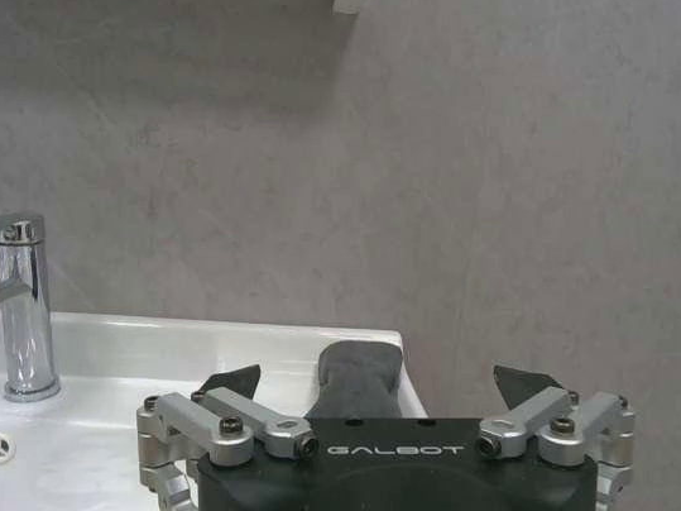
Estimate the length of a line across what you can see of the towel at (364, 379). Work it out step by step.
True size ≈ 8.6 cm
Edge pixels: (317, 379), (399, 379)
Size in the image = 399 - 317 = 82 px
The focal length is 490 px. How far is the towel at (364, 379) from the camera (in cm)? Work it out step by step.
Depth = focal length · true size / size in the image = 490 · 8.6 / 82 = 51.4 cm
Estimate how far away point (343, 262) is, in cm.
59.5
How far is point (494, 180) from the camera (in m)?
0.588
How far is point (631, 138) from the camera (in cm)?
58.7
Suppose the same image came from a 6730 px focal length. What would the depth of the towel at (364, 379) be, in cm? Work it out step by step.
Depth = focal length · true size / size in the image = 6730 · 8.6 / 82 = 705.8 cm
